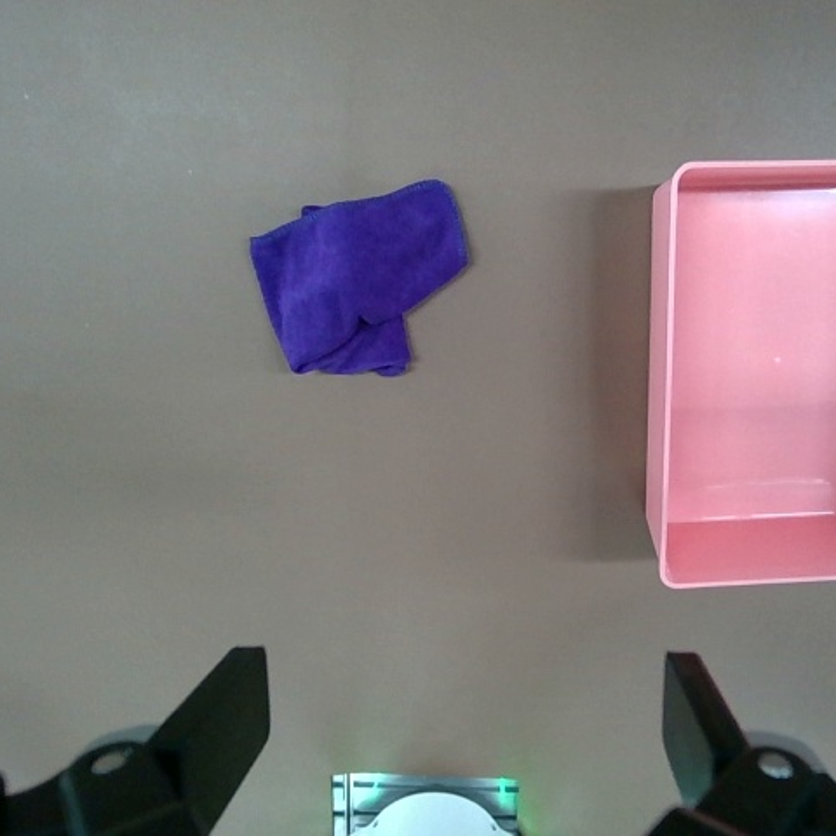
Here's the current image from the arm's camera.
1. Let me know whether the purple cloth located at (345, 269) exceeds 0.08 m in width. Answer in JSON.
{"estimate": true}
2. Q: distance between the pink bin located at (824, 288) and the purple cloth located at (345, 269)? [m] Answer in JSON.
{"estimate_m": 0.40}
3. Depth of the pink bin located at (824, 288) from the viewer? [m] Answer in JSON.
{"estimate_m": 0.57}
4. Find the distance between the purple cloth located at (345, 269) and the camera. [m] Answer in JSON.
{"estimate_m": 0.52}
